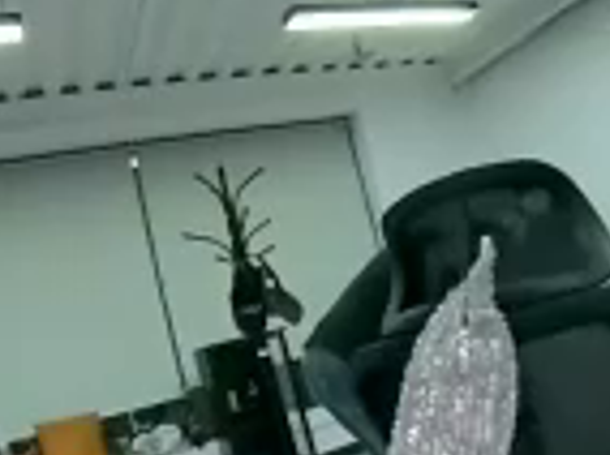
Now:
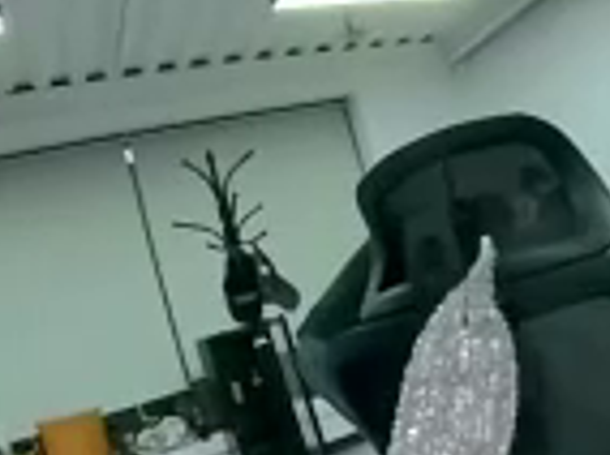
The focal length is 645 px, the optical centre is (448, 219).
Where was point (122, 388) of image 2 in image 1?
[119, 393]
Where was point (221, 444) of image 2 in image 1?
[215, 452]
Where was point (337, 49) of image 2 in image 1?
[342, 68]
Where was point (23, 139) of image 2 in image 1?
[32, 143]
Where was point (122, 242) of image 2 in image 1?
[124, 248]
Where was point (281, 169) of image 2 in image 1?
[285, 183]
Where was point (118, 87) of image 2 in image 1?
[126, 97]
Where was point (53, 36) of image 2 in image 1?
[69, 45]
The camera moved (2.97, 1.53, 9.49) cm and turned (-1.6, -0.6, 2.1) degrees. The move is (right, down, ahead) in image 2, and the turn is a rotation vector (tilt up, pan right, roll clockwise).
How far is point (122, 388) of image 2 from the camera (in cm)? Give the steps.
Same point in image 1: (119, 393)
Lens distortion: too large to triangulate
Depth by eye ≈ 384.9 cm
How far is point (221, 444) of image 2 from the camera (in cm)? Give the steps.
Same point in image 1: (215, 452)
Lens distortion: too large to triangulate
Depth by eye ≈ 395.2 cm
